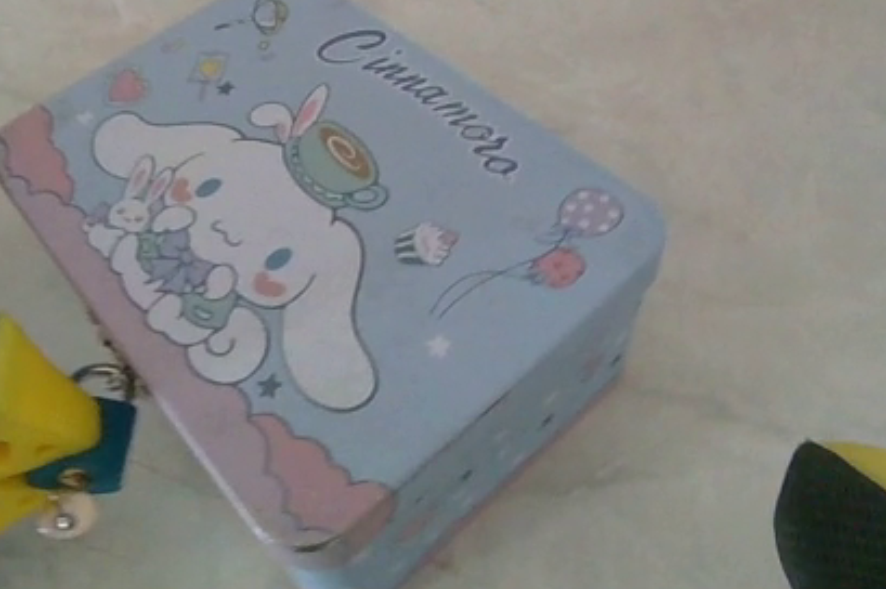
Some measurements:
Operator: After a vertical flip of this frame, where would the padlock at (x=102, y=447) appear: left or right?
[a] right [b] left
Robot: [b]
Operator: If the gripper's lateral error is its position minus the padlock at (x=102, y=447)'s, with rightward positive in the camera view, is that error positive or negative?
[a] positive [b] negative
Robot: [a]
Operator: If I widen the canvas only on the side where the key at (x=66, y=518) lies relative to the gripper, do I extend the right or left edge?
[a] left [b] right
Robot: [a]
